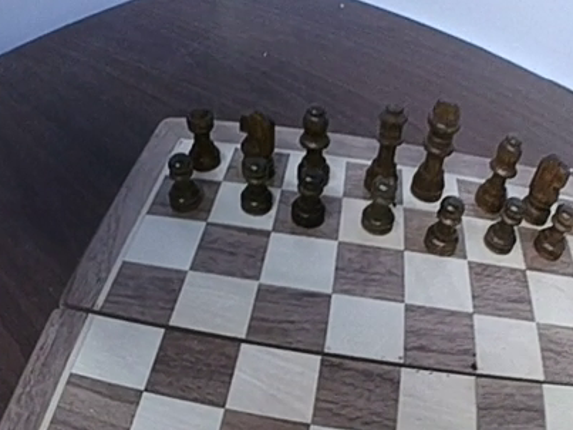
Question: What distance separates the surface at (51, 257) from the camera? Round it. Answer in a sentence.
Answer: The surface at (51, 257) has a depth from the camera of 24 cm.

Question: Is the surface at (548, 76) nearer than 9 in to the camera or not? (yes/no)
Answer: No.

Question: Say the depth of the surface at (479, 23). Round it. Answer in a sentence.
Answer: The camera sees the surface at (479, 23) at a depth of 46 cm.

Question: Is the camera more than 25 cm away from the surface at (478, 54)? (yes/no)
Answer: Yes.

